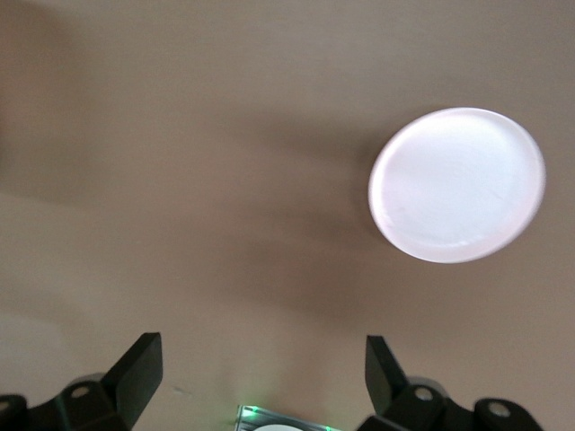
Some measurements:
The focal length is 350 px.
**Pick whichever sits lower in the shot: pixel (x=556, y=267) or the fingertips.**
The fingertips.

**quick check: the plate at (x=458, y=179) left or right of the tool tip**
Right.

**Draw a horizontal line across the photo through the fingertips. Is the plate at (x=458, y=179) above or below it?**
Above.

